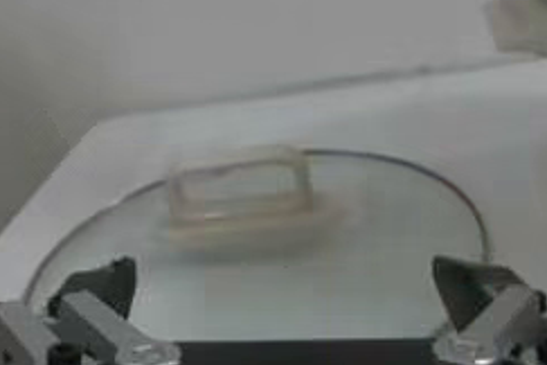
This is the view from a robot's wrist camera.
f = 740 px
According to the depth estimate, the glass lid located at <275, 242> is 0.472 m from the camera.
